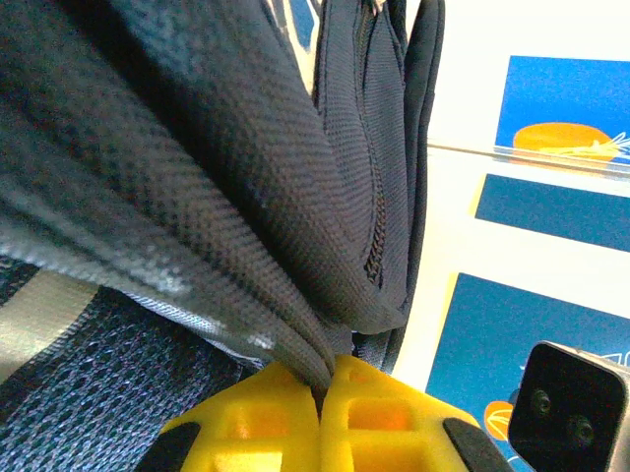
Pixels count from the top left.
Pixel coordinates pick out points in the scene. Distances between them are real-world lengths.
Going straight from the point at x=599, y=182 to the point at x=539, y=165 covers 102 millimeters.
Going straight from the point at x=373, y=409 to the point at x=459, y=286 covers 707 millimeters.
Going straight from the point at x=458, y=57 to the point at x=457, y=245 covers 343 millimeters.
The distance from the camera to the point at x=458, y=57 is 552 millimeters.
